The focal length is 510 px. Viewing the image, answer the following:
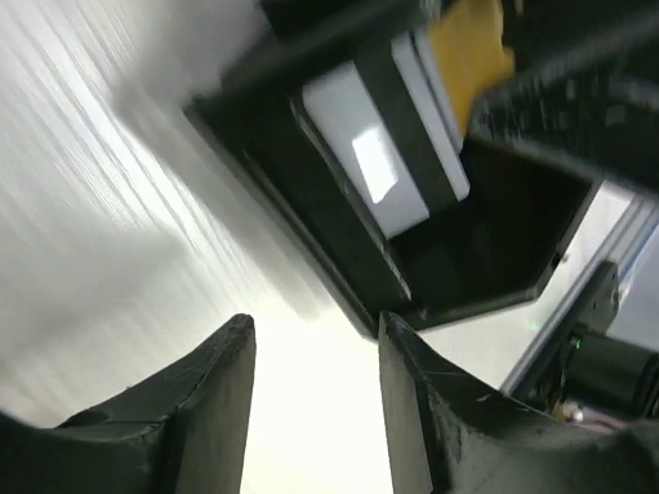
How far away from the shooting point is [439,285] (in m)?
0.171

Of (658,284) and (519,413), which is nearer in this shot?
(519,413)

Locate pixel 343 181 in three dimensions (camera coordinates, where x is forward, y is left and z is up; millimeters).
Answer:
(151, -4, 19)

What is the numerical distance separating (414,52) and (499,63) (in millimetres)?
92

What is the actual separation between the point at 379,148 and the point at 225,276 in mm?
70

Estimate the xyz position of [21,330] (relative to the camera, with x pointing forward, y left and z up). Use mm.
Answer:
(136, 86, -23)

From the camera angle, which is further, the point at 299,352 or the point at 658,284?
the point at 658,284

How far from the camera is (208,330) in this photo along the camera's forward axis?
0.591 ft

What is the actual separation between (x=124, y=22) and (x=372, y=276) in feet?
0.345

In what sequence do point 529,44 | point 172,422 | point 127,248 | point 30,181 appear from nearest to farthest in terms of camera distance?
point 172,422 < point 30,181 < point 127,248 < point 529,44

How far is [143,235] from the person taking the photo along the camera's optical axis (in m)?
0.156

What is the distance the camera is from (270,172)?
0.149m

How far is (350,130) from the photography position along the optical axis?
155 mm

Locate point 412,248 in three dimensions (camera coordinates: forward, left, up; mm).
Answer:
(182, -30, -1)

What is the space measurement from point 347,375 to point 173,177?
13.2cm

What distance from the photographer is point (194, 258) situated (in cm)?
17.0

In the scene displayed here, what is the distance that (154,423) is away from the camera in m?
0.069

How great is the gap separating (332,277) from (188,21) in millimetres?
91

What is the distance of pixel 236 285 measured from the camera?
0.185 m

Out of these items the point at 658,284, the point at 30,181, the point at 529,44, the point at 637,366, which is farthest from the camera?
the point at 658,284

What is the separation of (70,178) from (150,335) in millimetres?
57

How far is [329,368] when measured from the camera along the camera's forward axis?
0.231 meters

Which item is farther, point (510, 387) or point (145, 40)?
point (510, 387)
